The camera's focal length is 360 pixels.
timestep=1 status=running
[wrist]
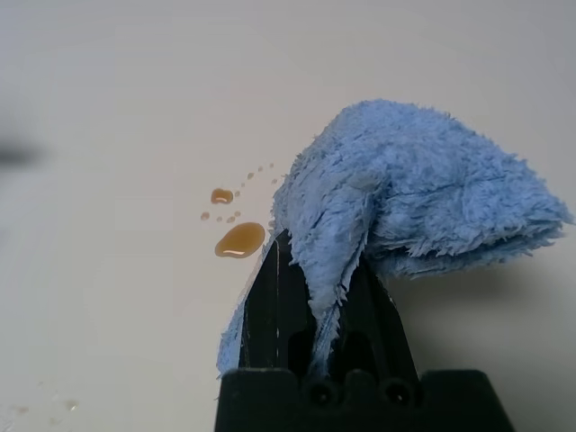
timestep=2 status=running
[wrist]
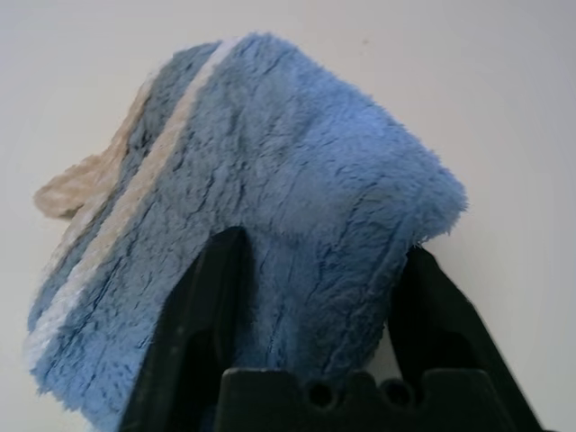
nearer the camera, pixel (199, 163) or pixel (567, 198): Pixel (199, 163)
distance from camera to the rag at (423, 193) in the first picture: 3.7 inches
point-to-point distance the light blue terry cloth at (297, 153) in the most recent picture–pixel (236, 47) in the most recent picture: 1.6 inches
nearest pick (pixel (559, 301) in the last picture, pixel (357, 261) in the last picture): Pixel (357, 261) in the last picture
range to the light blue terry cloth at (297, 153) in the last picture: 4.0 inches
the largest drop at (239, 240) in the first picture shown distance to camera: 8.6 inches
